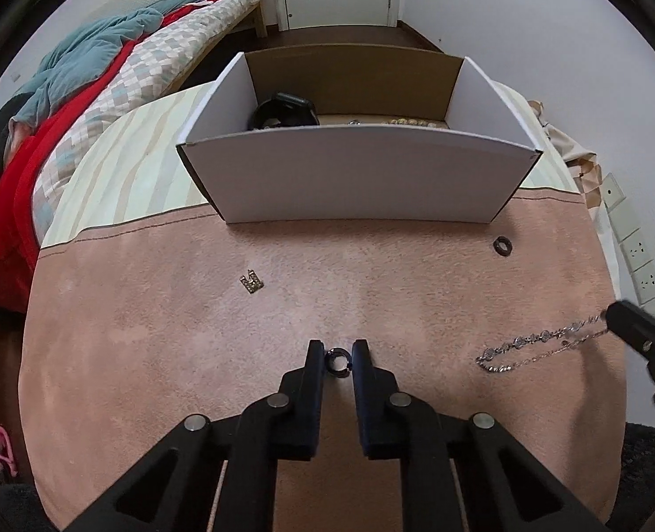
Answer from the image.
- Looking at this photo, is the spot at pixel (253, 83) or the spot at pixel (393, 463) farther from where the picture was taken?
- The spot at pixel (253, 83)
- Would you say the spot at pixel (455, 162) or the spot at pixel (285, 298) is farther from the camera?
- The spot at pixel (285, 298)
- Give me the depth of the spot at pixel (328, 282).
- ~14.8 cm
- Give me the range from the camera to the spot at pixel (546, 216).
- ~16.3 cm
